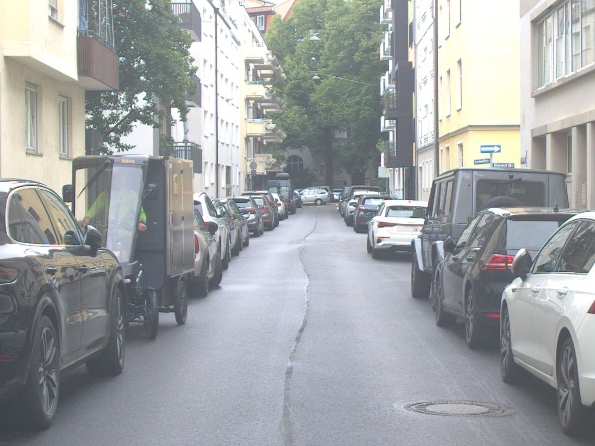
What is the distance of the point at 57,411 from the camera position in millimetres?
9084

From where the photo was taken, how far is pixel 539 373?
11227 millimetres

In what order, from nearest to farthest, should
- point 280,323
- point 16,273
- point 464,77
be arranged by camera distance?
point 16,273
point 280,323
point 464,77

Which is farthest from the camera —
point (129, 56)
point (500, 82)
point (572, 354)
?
point (500, 82)

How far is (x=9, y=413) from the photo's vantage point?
864cm

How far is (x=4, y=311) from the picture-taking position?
8410 millimetres

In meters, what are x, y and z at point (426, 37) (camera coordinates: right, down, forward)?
(7.14, -10.19, 76.76)

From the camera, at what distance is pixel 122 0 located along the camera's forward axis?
3871 centimetres

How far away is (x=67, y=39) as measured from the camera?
30047mm

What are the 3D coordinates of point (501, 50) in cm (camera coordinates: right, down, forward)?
(757, -635, 5160)

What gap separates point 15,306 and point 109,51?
25676 millimetres

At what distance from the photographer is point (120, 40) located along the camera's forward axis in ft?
128

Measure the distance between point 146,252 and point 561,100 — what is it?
1971cm

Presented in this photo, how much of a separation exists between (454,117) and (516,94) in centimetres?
1126

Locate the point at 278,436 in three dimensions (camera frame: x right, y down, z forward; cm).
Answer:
(-12, 134, 877)

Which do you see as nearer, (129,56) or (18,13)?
(18,13)

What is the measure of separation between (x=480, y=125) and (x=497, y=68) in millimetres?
2224

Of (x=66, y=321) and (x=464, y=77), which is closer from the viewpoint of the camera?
(x=66, y=321)

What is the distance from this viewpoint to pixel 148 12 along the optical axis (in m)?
38.5

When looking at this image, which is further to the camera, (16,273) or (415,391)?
(415,391)

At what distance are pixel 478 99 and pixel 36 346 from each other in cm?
4508

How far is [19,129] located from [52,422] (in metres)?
19.2

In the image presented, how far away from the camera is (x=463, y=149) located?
6040 cm
